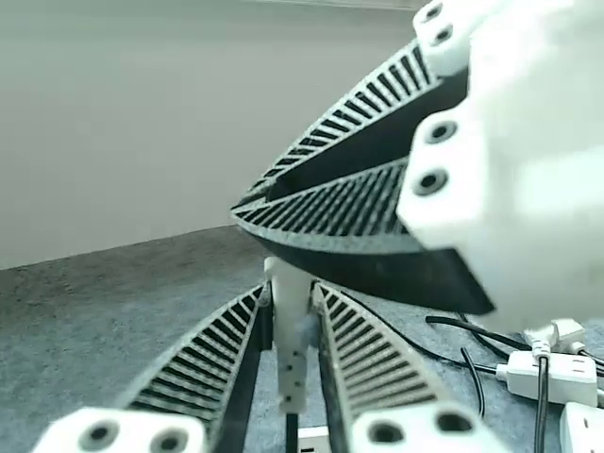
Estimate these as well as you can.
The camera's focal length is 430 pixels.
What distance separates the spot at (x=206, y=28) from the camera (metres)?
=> 0.395 m
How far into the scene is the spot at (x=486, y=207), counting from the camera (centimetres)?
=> 6.8 cm
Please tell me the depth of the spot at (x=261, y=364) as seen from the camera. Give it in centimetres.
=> 29.9 cm
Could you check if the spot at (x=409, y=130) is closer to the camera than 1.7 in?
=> nope
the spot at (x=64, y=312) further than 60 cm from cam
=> nope
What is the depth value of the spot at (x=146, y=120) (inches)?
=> 16.1 in
